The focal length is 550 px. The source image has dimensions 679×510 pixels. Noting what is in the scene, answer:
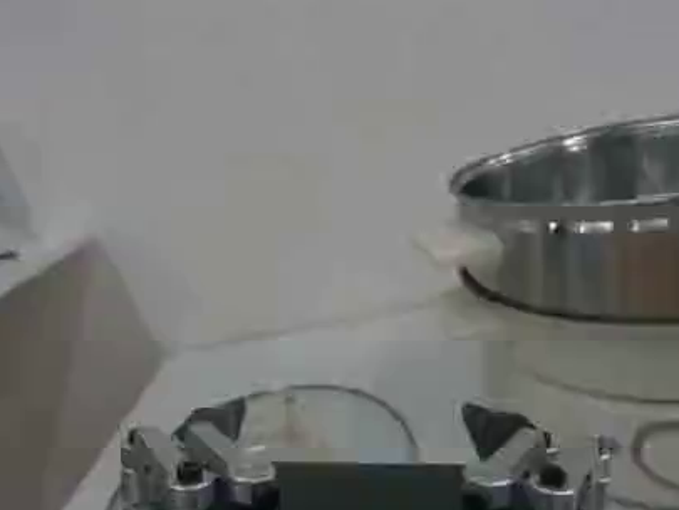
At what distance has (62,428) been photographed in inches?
35.75

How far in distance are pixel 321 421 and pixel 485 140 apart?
15.85 inches

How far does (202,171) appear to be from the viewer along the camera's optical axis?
29.37 inches

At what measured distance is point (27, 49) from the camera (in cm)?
70.6

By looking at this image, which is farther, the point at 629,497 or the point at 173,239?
the point at 173,239

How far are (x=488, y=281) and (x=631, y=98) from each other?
0.436 m

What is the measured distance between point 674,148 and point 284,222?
46.1 centimetres

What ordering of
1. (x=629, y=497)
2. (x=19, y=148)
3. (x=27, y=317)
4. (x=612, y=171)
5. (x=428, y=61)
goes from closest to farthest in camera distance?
1. (x=629, y=497)
2. (x=612, y=171)
3. (x=428, y=61)
4. (x=19, y=148)
5. (x=27, y=317)

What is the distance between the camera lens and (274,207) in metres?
0.756

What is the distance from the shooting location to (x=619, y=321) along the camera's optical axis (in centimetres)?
32.5

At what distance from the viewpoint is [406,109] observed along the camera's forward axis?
2.307 ft

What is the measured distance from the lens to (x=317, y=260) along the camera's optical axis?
779mm

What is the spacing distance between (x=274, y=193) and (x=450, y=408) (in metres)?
0.368

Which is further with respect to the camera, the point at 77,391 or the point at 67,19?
the point at 77,391

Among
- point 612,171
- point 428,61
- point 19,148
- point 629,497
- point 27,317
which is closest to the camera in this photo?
point 629,497

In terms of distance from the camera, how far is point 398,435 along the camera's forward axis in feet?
1.729

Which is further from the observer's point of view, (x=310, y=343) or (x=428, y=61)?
(x=310, y=343)

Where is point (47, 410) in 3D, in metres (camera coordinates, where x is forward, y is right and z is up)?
(0.895, -0.485, -0.258)

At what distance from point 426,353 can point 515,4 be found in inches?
16.57

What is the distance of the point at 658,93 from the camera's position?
67.7cm

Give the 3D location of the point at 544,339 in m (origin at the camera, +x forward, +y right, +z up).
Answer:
(0.370, 0.136, -0.057)

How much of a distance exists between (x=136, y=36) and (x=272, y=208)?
27.4 centimetres

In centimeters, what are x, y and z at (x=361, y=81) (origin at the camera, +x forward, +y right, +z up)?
(69.5, 2.7, 21.5)
